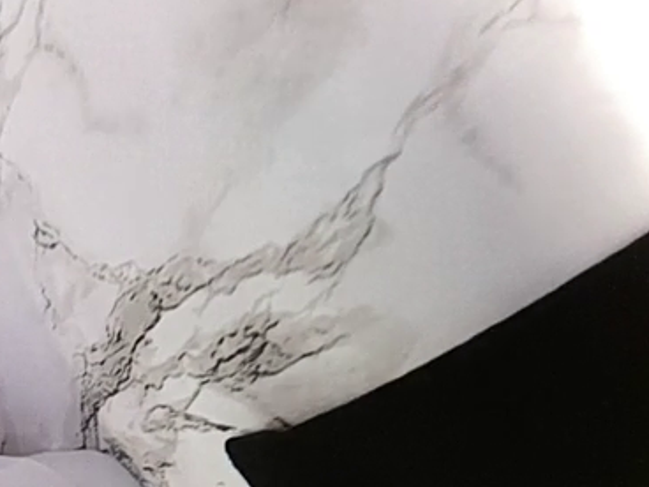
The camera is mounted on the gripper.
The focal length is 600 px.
How far does the camera sit from point (x=129, y=87)?
0.148 m
Looking at this photo, what's the depth of point (x=330, y=166)?
0.125 m
How far do you reckon point (x=129, y=87) is from point (x=307, y=369)?
0.085 m
Does point (x=97, y=339) appear deeper in the image than point (x=201, y=163)?
yep
What's the camera's distance to point (x=279, y=152)?
0.130 m
